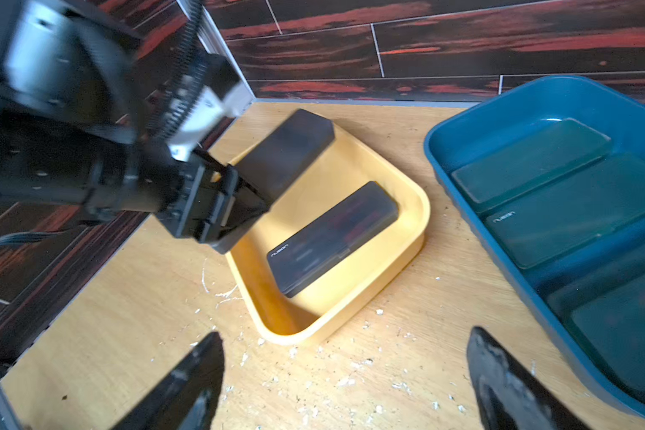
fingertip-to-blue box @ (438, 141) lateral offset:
5.6 inches to the right
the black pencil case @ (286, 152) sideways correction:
2.7 inches to the left
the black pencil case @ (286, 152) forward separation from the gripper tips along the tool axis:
10.1 inches
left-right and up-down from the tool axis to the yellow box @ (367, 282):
1.0 inches to the right; 5.6 inches down
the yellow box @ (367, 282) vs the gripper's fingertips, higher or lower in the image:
higher
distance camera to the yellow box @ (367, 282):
12.2 inches
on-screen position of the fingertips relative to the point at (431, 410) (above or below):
above
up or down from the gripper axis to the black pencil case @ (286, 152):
down
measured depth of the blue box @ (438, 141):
16.7 inches
